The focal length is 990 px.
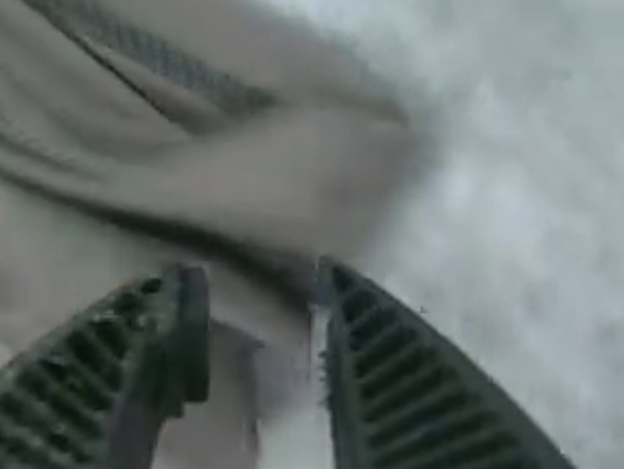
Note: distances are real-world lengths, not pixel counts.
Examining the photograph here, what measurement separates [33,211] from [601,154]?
9.3 cm

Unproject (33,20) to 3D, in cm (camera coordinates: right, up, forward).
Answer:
(-4.3, 3.3, 14.9)

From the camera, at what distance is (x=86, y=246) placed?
0.164 metres

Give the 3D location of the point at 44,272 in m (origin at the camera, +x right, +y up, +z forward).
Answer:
(-0.045, -0.006, 0.165)

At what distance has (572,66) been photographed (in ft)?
0.513

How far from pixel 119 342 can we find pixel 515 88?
0.253 feet

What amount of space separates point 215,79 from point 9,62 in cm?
3.2

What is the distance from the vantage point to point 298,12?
0.501ft

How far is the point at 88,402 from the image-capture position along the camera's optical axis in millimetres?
105

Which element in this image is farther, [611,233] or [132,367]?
[611,233]

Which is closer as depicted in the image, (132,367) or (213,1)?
(132,367)

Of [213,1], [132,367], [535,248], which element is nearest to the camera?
[132,367]

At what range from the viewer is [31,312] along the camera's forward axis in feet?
0.554

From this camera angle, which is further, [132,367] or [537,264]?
[537,264]

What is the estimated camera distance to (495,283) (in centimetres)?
17.5

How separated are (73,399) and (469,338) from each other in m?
0.093

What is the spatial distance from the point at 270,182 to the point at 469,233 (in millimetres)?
37

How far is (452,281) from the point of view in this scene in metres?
0.175

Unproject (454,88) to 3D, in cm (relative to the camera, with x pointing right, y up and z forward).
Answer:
(2.3, 2.3, 15.8)

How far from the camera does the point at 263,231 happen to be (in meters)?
0.162

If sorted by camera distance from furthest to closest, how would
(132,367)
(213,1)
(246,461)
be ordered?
(246,461)
(213,1)
(132,367)

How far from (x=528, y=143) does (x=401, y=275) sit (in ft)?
0.104

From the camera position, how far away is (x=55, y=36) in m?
0.150
